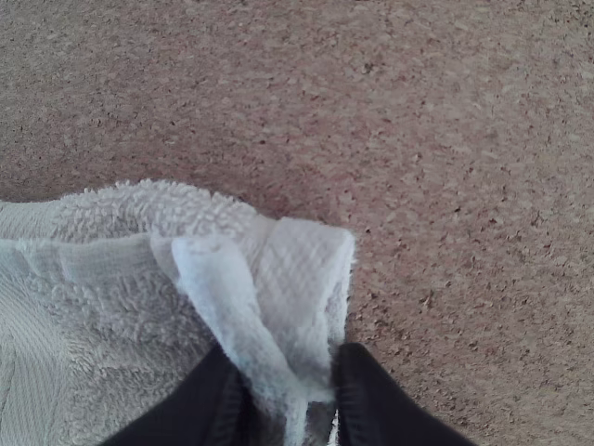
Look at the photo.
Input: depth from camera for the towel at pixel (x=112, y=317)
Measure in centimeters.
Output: About 10.5 centimeters.
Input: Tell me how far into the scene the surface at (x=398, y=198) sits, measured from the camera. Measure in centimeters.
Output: 9.6 centimeters or so.
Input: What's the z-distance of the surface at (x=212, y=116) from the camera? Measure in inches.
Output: Around 4.0 inches.
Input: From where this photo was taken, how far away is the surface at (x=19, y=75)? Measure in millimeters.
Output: Maybe 109 millimeters.
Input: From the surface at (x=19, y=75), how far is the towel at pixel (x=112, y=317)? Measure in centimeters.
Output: Estimated: 6.9 centimeters.
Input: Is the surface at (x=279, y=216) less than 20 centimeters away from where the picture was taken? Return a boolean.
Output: True
